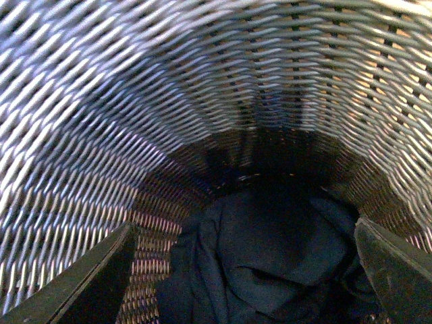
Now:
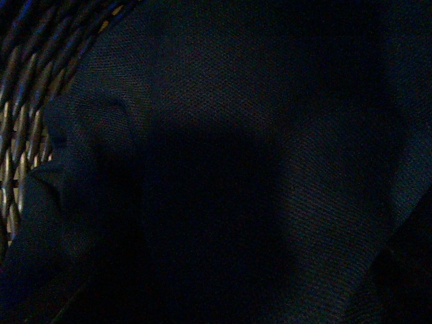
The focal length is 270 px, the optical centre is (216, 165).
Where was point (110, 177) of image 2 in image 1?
[212, 240]
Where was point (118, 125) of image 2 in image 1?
[214, 226]
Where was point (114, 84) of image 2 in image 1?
[214, 216]
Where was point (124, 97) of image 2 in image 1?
[216, 219]
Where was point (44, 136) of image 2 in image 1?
[175, 233]
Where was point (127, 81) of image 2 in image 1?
[217, 215]
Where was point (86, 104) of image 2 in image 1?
[206, 221]
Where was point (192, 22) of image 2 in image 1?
[233, 203]
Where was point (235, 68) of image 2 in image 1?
[242, 213]
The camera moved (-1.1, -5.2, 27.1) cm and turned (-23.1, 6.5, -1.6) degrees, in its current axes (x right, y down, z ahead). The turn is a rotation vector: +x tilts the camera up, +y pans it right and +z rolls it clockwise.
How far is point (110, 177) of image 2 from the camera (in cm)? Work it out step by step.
Same point in image 1: (212, 240)
Lens distortion: small
Corrected for the turn = (212, 240) rotated by (23.1, -6.5, 1.6) degrees = (181, 129)
Parallax in x = 181 − 110 = 71 px
Pixels from centre = 181 − 216 = -35 px
Depth = (focal length × move right − pixels from centre × move ahead) / parallax = (270 × (-1.1) − (-35) × 27.1) / 71 = (-297 − (-948.5)) / 71 = 651.5 / 71 = 9.2 cm
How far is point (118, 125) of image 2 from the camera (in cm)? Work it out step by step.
Same point in image 1: (214, 226)
Lens distortion: small
Corrected for the turn = (214, 226) rotated by (23.1, -6.5, 1.6) degrees = (183, 115)
Parallax in x = 183 − 118 = 65 px
Pixels from centre = 183 − 216 = -33 px
Depth = (focal length × move right − pixels from centre × move ahead) / parallax = (270 × (-1.1) − (-33) × 27.1) / 65 = (-297 − (-894.3)) / 65 = 597.3 / 65 = 9.2 cm
